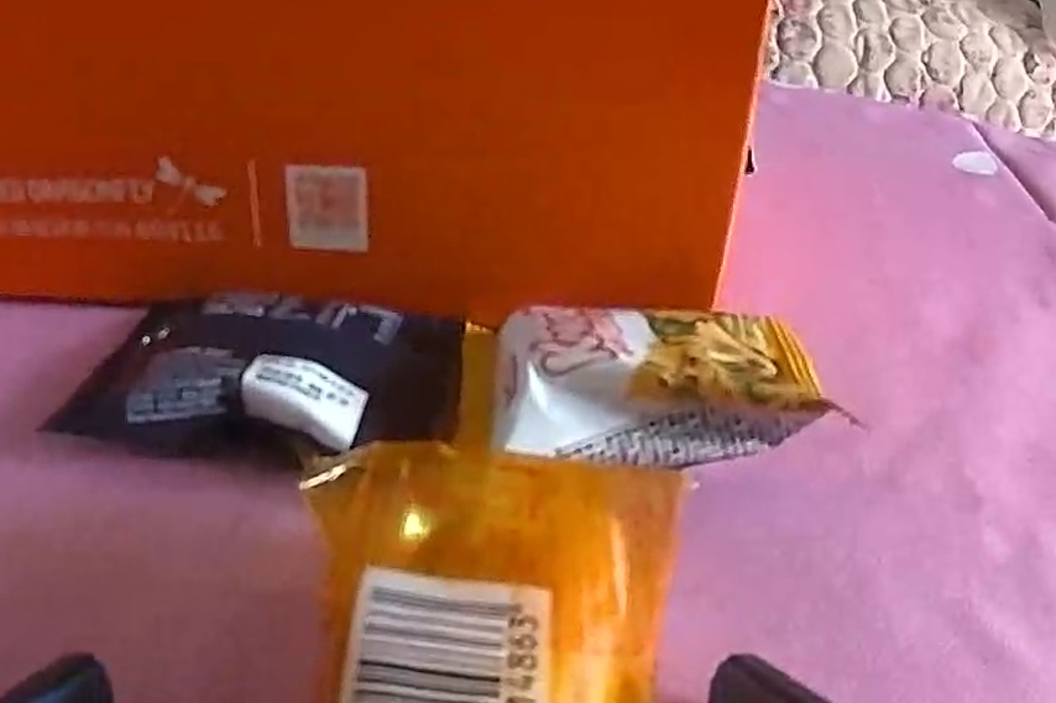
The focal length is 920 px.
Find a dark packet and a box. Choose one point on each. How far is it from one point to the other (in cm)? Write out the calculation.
Dark packet: pixel (235, 372), depth ≈ 19.0 cm
Box: pixel (179, 87), depth ≈ 20.2 cm
Gap in the image plane ≈ 7.2 cm
Depth gap = 20.2 − 19.0 = 1.2 cm
Total distance = √(gap in the image plane² + depth gap²) = √(7.2² + 1.2²) = 7.3 cm
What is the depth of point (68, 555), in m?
0.179
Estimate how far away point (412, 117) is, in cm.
19.9
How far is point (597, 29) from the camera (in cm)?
17.9
